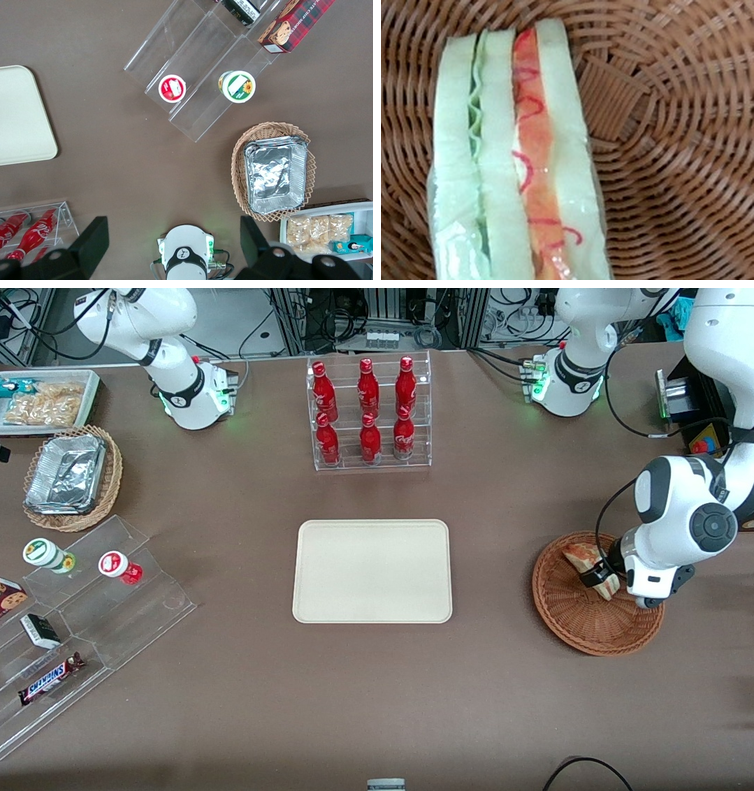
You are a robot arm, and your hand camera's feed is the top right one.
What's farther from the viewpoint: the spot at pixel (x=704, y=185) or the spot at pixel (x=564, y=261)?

The spot at pixel (x=704, y=185) is deeper.

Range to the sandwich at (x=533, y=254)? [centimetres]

Estimated at 15.5 cm.

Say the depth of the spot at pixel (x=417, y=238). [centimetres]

I'd estimate 25.1 cm.

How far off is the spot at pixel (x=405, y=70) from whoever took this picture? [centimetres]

I'd estimate 22.4 cm.

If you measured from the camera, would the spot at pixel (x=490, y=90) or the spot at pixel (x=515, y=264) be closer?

The spot at pixel (x=515, y=264) sits closer.

